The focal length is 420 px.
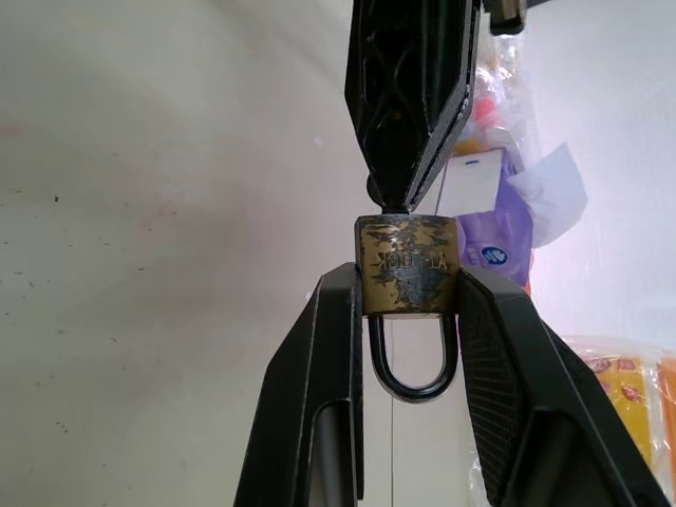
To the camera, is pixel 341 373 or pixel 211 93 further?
pixel 211 93

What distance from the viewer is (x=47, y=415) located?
0.371 ft

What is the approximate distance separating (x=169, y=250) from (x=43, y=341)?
5.2 centimetres

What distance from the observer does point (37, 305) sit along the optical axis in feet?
0.381

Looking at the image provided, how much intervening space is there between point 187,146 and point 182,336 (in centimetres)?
7.7

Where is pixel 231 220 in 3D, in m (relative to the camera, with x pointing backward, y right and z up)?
(-0.187, -0.046, 0.015)

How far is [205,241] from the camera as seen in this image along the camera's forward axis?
6.79 inches

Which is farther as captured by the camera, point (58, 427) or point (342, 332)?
point (58, 427)

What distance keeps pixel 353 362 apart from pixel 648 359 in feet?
1.378

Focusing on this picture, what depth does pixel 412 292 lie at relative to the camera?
9.5cm

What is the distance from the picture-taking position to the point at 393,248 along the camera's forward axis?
97 mm

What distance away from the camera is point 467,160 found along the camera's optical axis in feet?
1.250

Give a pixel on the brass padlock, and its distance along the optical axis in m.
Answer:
(407,265), 0.096 m

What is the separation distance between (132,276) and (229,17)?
0.139 m

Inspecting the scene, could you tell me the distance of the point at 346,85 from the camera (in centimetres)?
10.3

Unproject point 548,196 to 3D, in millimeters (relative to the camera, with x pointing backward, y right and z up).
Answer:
(-354, 183, 48)

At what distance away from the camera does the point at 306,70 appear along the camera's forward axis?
25.6cm

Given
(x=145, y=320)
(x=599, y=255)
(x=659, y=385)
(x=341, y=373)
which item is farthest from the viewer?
(x=599, y=255)
